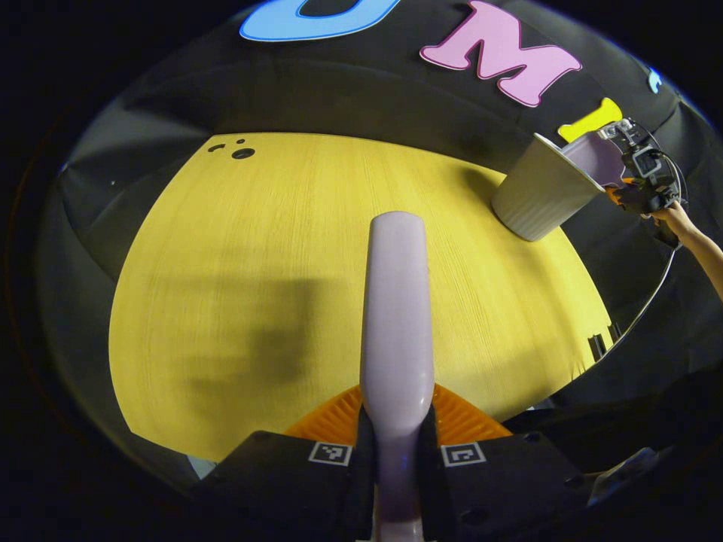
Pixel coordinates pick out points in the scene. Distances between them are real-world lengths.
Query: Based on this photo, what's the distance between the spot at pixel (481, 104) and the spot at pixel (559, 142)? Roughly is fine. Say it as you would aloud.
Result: Thirty-four centimetres
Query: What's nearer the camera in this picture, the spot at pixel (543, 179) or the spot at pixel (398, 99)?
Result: The spot at pixel (543, 179)
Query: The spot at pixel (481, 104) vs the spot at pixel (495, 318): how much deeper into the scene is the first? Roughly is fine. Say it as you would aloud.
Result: Eight centimetres
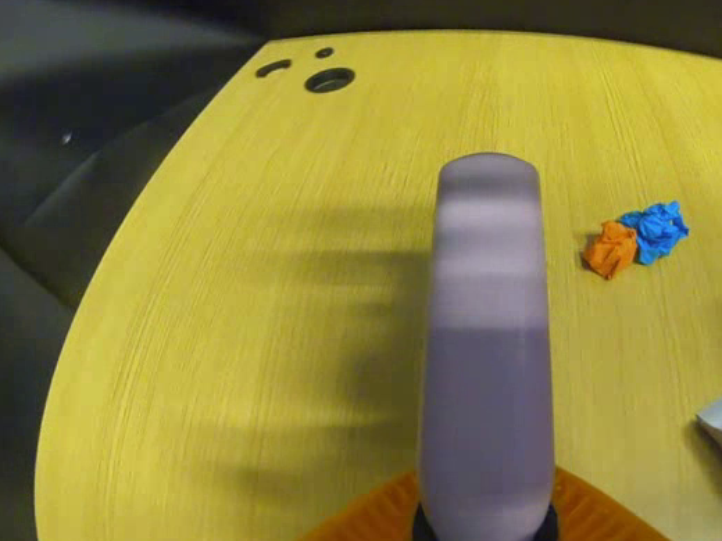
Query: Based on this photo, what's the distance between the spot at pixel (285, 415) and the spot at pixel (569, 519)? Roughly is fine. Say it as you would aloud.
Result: Nineteen centimetres
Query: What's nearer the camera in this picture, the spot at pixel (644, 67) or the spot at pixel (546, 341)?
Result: The spot at pixel (546, 341)
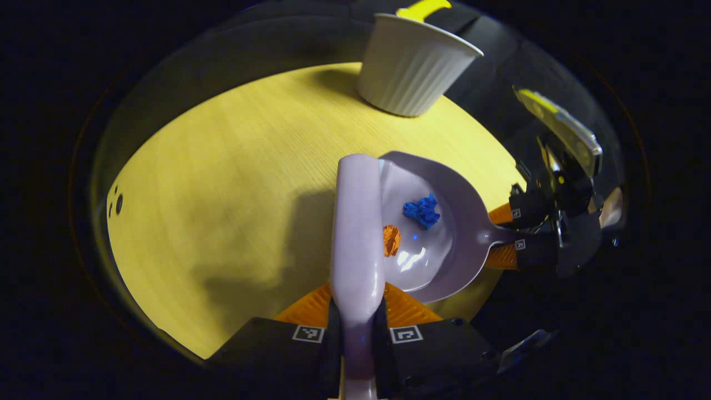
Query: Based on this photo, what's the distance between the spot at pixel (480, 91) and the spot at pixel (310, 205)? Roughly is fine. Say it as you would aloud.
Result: Eighty centimetres
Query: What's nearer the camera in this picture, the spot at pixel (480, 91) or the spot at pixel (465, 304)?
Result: The spot at pixel (465, 304)
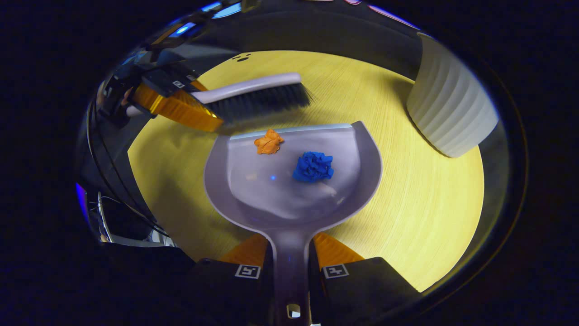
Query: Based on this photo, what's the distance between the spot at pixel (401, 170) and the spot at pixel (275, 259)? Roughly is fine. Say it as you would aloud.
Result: Twenty centimetres
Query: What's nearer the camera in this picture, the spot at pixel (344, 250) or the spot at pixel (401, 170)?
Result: The spot at pixel (344, 250)
